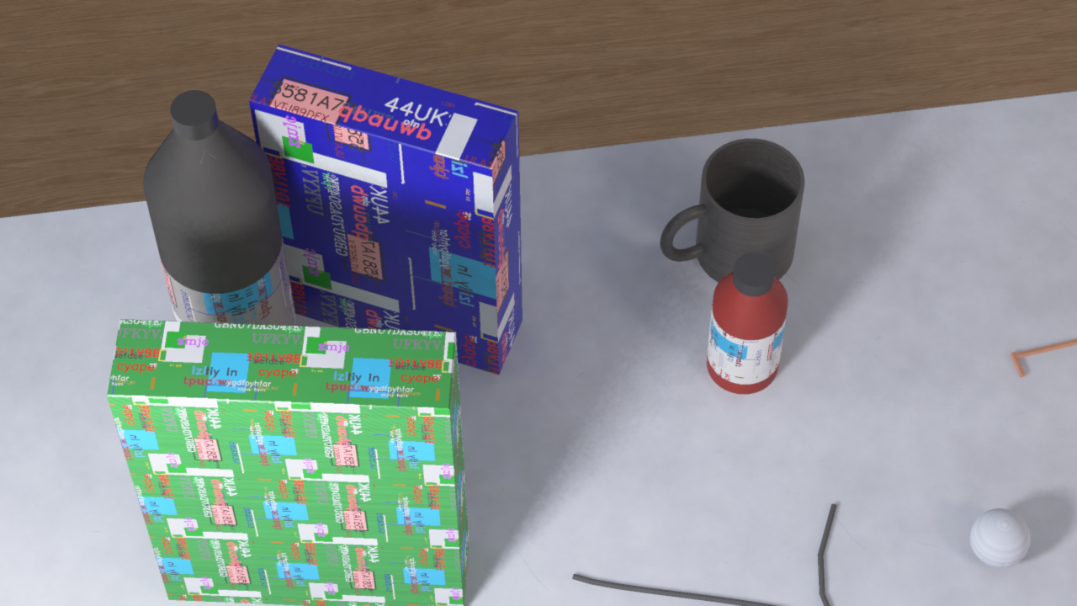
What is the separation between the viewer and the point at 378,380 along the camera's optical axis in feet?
4.86

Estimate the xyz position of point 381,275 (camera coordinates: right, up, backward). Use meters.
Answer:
(-0.116, 0.020, -1.758)

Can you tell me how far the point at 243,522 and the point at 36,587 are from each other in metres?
0.21

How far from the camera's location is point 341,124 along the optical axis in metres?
1.62

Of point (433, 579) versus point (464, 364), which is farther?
point (464, 364)

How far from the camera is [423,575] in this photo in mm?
1662

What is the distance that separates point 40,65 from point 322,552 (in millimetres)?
1558

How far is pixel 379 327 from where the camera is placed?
182.2 centimetres

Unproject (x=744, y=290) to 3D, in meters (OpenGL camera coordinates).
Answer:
(0.148, 0.009, -1.715)

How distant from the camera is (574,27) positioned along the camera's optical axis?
3.07 meters

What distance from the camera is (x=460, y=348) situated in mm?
1805

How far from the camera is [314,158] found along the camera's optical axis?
1.66 metres

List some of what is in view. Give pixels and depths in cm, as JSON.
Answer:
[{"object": "bottle", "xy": [217, 220], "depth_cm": 160.8}, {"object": "box", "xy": [295, 461], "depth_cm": 153.4}]

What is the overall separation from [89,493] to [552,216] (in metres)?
0.42

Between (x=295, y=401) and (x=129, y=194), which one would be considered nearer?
(x=295, y=401)

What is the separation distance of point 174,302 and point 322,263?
0.12 m

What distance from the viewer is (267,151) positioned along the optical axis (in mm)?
1674
